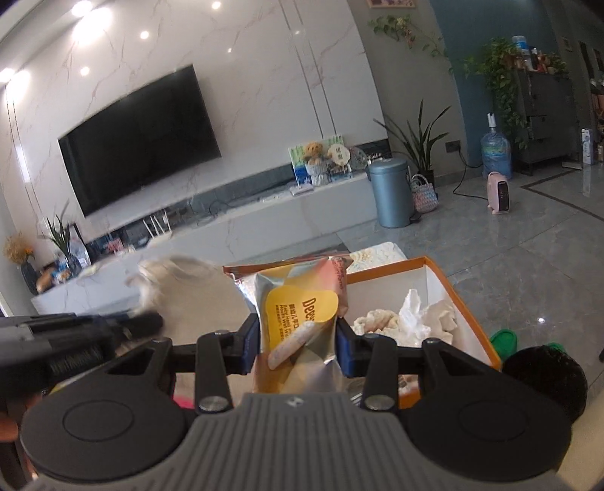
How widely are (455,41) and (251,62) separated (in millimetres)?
1670

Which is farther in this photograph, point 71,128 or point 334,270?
point 71,128

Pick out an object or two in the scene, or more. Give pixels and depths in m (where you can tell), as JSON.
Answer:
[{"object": "dark round stool", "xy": [544, 378]}, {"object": "blue bin", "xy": [391, 193], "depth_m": 1.579}, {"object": "orange box", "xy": [457, 303], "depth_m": 0.282}, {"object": "TV bench", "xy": [264, 223], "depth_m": 1.769}]

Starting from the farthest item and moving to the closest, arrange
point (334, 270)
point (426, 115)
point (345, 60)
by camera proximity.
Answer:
point (426, 115)
point (345, 60)
point (334, 270)

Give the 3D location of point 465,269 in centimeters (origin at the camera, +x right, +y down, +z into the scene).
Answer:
(76.2, 6.5, 113.0)

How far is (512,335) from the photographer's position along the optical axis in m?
0.690

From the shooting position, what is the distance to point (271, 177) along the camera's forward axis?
74.92 inches

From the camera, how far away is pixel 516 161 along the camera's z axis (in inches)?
73.70

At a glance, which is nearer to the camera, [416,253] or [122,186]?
[416,253]

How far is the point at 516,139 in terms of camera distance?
1.733 meters

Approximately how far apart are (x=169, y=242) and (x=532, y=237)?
2.183 m

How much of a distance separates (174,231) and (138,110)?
35.08 inches

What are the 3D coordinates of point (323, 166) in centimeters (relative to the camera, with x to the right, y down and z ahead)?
(16.7, -57.0, 177.7)

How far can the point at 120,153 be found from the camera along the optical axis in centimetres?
157.3

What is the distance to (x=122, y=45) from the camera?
4.330 feet

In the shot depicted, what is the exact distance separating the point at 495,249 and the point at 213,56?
2.045 meters

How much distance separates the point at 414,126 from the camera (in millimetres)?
1856

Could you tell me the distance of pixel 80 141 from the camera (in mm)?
1466
